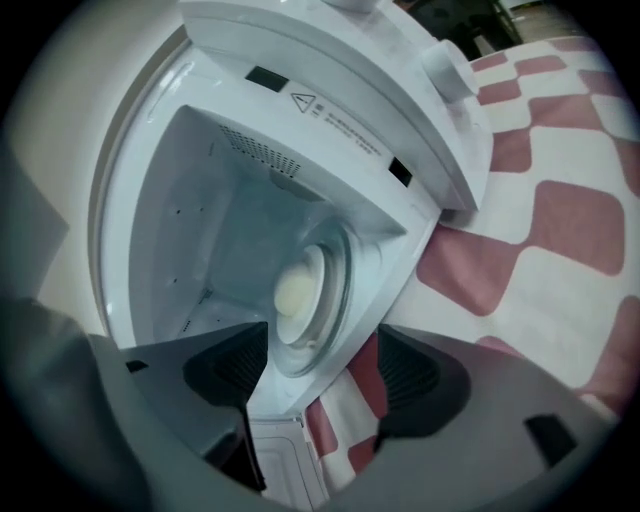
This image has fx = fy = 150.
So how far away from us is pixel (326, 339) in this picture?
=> ~14.2 centimeters
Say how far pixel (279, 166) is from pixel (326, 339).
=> ~16.9 centimeters
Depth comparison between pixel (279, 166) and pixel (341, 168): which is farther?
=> Pixel (279, 166)
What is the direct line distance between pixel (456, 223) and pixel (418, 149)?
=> ~9.3 centimeters
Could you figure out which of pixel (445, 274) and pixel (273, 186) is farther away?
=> Pixel (273, 186)
